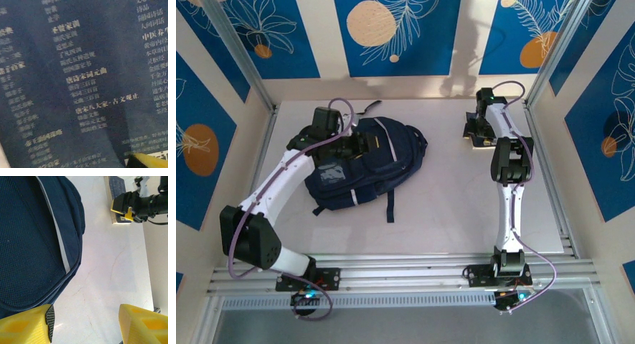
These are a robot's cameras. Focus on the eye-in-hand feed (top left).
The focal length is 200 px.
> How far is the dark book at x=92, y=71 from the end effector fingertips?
It measures 4.6 cm.
